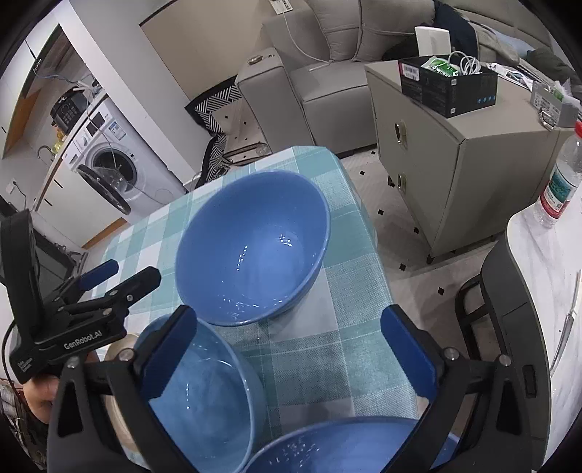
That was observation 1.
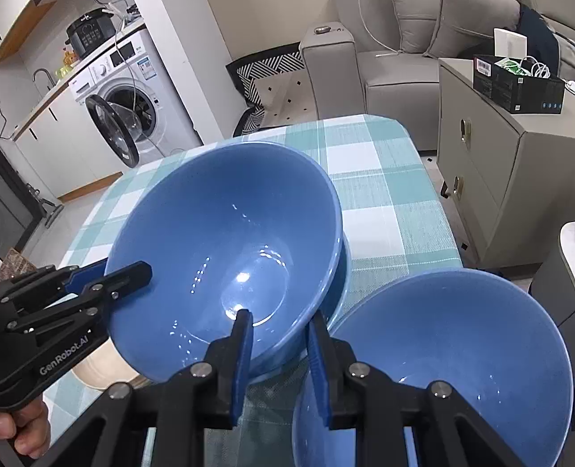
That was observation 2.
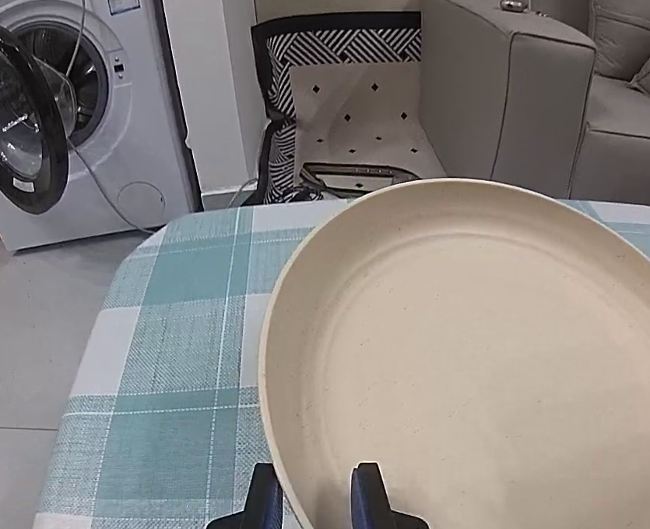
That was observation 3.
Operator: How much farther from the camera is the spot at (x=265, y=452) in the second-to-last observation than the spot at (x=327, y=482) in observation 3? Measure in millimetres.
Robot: 44 mm
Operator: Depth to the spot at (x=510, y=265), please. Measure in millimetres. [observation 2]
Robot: About 513 mm
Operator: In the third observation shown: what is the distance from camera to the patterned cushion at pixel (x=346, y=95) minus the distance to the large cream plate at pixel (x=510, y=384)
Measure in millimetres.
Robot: About 1429 mm
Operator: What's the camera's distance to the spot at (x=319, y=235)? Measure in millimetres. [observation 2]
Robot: About 172 mm
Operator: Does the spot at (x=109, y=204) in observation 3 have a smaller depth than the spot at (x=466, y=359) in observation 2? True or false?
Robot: False
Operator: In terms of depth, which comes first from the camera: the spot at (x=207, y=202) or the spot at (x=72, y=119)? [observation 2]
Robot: The spot at (x=207, y=202)
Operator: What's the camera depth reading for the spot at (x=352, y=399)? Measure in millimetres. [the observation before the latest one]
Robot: About 70 mm
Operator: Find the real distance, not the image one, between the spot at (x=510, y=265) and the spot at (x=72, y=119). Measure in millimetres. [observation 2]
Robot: About 2296 mm
